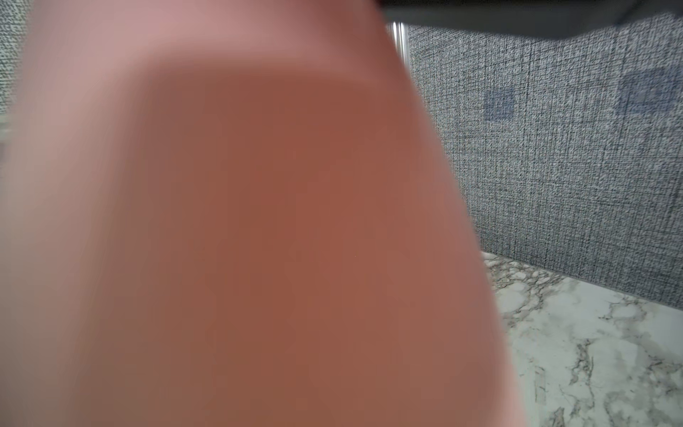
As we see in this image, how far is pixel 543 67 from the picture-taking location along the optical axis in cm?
47.4

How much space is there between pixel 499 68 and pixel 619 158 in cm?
27.7

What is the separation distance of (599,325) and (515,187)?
0.966 ft

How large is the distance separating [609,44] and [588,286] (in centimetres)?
41.2

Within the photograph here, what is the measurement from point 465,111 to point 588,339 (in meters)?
0.50

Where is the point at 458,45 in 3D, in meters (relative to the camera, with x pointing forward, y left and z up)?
(0.572, -0.263, 0.389)

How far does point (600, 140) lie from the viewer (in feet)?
1.47

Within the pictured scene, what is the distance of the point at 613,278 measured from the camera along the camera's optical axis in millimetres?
497

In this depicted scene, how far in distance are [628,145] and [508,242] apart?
0.28 m

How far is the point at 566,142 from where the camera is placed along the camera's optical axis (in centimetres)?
48.2

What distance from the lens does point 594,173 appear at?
0.47 meters

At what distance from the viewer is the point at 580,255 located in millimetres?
524

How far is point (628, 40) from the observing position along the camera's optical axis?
38.9 centimetres

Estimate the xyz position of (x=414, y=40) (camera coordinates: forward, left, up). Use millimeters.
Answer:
(654, -179, 457)

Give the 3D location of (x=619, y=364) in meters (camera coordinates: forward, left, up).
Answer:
(0.348, -0.397, -0.202)

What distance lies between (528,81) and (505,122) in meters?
0.08

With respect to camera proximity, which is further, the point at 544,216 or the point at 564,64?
the point at 544,216

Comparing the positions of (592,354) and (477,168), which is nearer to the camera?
(592,354)

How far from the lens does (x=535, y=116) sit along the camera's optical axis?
506 mm

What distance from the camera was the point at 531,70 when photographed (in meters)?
0.49

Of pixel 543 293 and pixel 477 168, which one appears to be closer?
pixel 543 293

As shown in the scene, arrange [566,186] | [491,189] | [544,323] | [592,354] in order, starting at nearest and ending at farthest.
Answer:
[592,354] < [544,323] < [566,186] < [491,189]

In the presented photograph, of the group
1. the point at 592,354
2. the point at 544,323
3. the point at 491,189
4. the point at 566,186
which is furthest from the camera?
the point at 491,189
